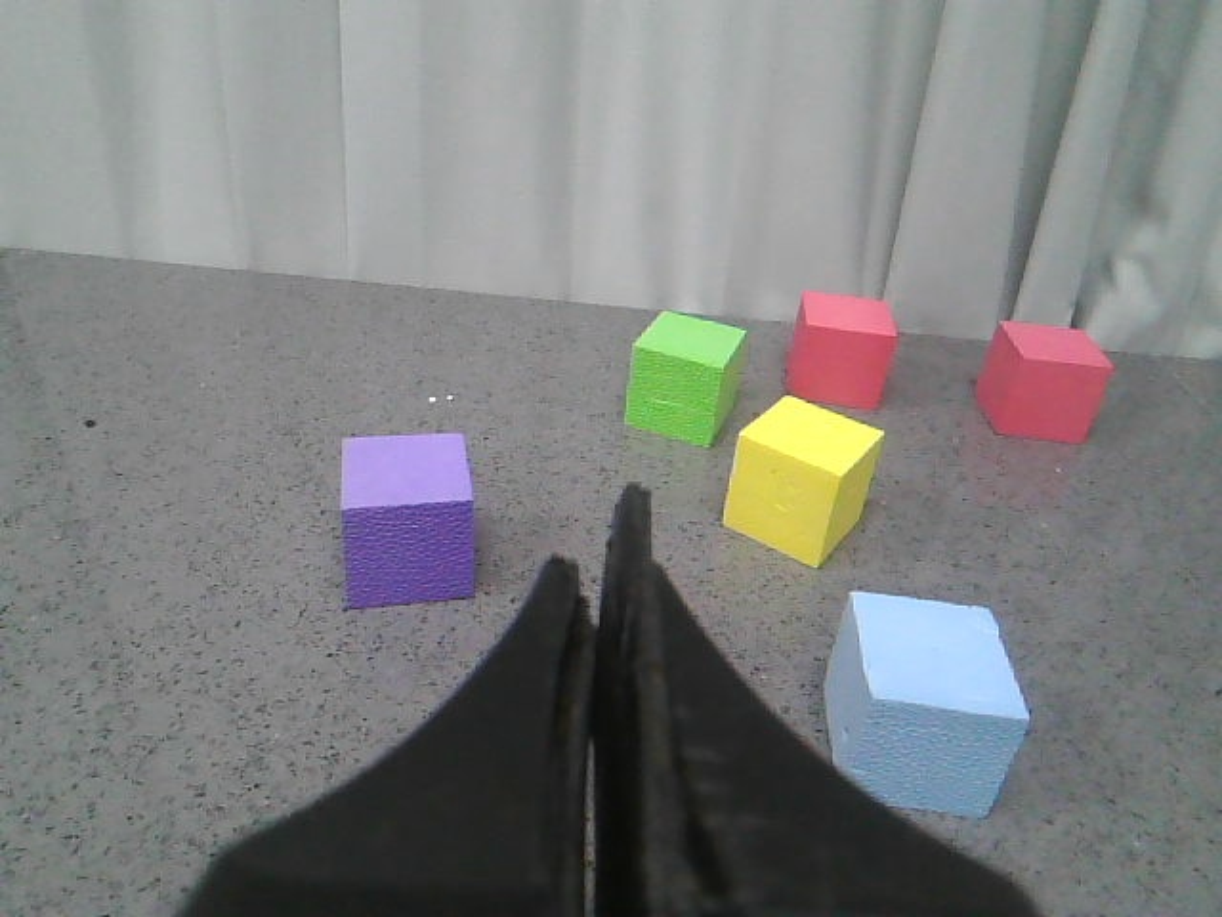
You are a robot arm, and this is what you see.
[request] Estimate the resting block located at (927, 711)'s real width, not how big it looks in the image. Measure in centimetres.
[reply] 8.7
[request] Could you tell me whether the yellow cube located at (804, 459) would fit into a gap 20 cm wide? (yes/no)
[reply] Yes
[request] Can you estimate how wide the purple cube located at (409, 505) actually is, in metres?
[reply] 0.058
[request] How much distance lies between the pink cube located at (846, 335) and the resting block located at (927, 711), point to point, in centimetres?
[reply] 33.0
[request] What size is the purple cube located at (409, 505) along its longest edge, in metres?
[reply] 0.082
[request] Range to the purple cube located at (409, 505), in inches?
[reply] 16.9
